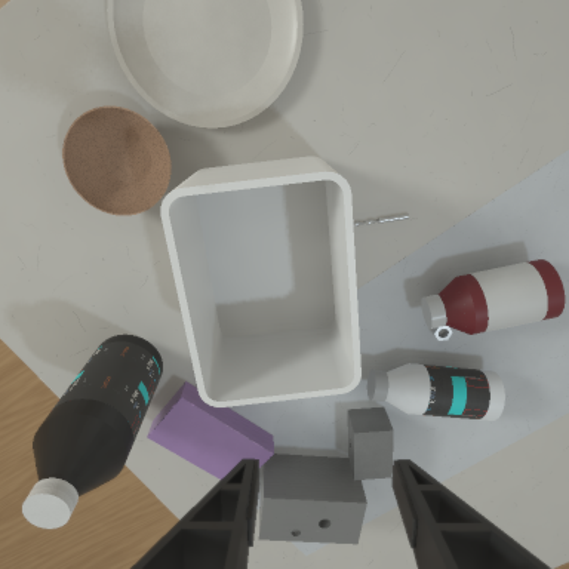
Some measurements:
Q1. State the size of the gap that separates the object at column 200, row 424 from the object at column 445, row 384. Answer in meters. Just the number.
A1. 0.116

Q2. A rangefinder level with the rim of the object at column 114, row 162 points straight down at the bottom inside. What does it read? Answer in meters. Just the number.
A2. 0.029

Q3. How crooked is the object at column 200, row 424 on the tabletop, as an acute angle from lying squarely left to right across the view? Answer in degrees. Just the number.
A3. 39

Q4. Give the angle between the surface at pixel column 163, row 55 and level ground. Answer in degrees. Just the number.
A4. 0

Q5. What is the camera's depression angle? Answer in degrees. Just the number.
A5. 69

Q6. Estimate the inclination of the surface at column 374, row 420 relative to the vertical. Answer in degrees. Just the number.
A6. 0

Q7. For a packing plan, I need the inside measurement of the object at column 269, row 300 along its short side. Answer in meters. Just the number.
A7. 0.114

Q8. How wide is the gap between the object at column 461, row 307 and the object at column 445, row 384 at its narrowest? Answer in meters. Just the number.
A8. 0.045

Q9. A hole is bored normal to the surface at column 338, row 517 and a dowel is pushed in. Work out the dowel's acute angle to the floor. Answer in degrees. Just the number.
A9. 88

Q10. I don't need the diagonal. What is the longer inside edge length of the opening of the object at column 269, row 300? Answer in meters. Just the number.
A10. 0.158

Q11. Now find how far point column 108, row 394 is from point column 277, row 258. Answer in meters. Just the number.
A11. 0.184

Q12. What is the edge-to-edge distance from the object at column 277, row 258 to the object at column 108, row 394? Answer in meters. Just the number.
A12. 0.064

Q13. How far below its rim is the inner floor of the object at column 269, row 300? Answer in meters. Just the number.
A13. 0.106

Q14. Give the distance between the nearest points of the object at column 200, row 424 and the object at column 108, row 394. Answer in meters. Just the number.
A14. 0.022

